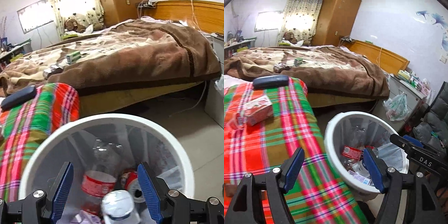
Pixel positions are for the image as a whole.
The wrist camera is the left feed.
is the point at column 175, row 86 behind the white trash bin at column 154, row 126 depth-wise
Yep
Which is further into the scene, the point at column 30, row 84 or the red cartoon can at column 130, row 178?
The point at column 30, row 84
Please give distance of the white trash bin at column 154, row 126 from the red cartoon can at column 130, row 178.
Around 4.0 inches
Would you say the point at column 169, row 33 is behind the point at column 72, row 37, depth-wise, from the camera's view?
Nope
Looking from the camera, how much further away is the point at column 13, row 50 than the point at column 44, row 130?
Around 60.5 inches
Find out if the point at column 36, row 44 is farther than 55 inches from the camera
Yep
